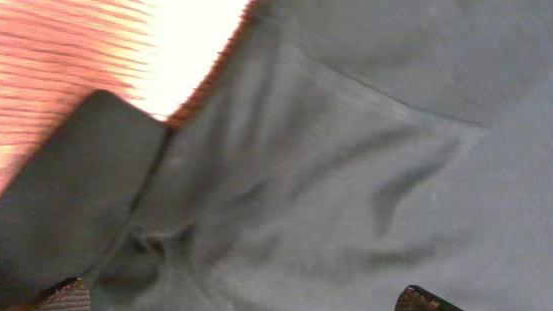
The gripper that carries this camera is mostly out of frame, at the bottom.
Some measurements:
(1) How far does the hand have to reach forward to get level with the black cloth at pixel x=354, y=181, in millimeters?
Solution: 109 mm
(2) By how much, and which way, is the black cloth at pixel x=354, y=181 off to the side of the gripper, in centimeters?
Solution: 7 cm right
